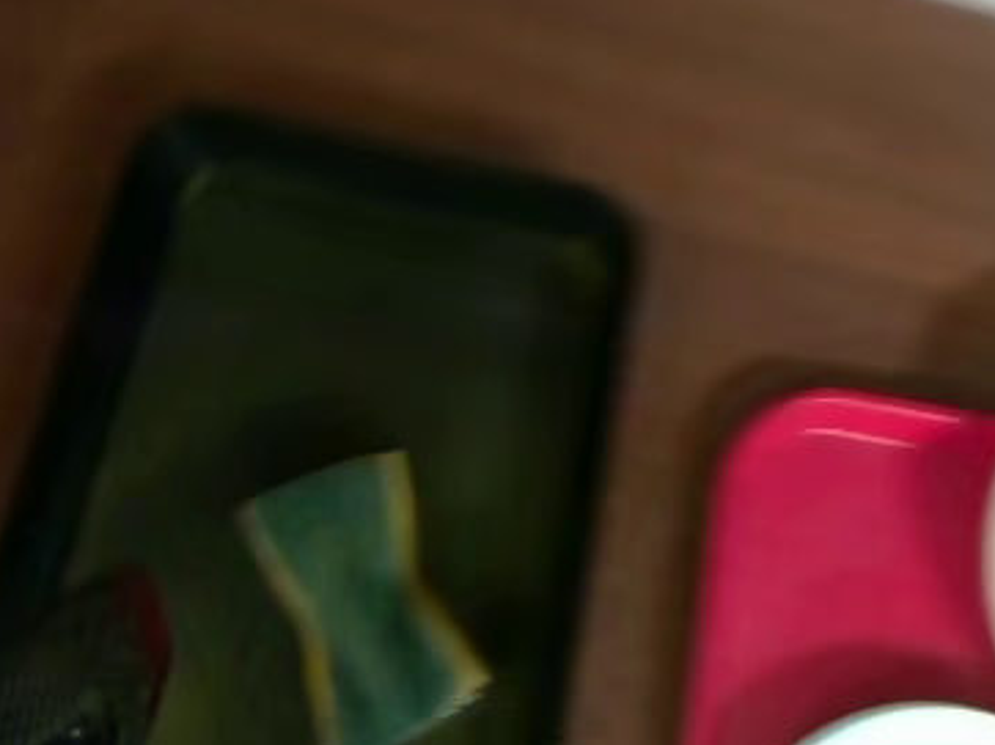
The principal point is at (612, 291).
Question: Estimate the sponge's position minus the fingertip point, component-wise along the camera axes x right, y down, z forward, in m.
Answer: (-0.070, 0.096, 0.204)

